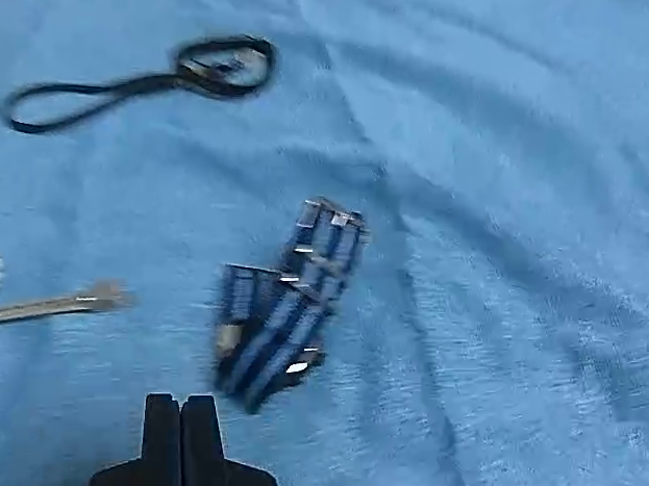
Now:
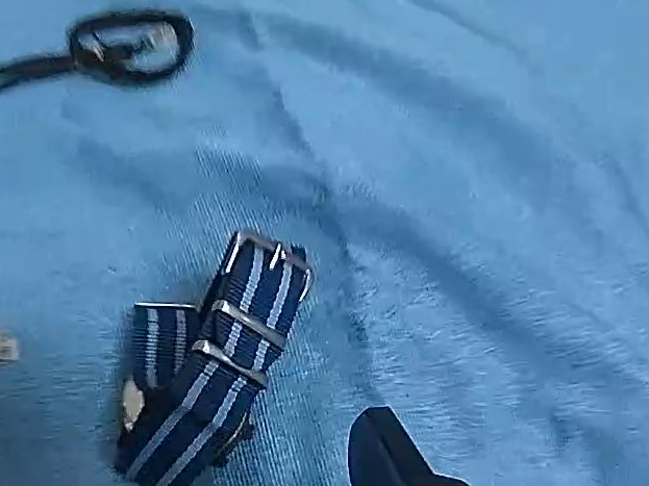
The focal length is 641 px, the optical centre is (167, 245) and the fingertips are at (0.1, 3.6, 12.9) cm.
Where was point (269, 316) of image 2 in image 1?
[334, 260]
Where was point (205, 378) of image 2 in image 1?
[283, 305]
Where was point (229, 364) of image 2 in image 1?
[303, 292]
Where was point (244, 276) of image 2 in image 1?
[312, 228]
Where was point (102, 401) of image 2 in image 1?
[203, 338]
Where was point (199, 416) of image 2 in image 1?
[278, 336]
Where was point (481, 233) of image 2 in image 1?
[512, 205]
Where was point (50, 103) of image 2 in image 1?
[158, 112]
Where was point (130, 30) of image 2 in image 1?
[224, 54]
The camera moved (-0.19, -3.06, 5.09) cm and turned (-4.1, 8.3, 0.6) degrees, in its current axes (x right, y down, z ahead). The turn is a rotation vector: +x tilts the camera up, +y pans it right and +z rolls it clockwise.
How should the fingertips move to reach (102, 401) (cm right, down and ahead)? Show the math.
Same point in image 1: (203, 338)
Lens distortion: small
Corrected for the turn = (203, 338) rotated by (4.1, -8.3, -0.6) degrees = (111, 292)
Disparity in y = 292 - 401 = -109 px
Pixels from centre = 292 - 245 = 47 px
Depth = (focal length × move down - pixels from centre × move ahead) / disparity = (641 × (-3.06) - 47 × 5.09) / (-109) = (-1961.46 - 239.23) / (-109) = -2200.69 / (-109) = 20.2 cm
Right of the camera = (x - centre x) × depth / focal length = (102 - 167) × 20.2 / 641 = -2.0 cm
Down from the camera = (y - centre y) × depth / focal length = (401 - 245) × 20.2 / 641 = 4.9 cm
Offset = (right, down, depth) - fingertips = (-2.0, 4.9, 20.2) - (0.1, 3.6, 12.9) = (-2.1, 1.3, 7.3) cm
Between the fingers? no
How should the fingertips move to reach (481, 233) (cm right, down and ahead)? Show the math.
Same point in image 1: (512, 205)
Lens distortion: too large to triangulate
Depth by eye ≈ 20.1 cm
Right of the camera ≈ 10.8 cm
Down from the camera ≈ -0.4 cm
Offset = (right, down, depth) - fingertips = (10.8, -0.4, 20.1) - (0.1, 3.6, 12.9) = (10.7, -4.0, 7.2) cm
Between the fingers? no
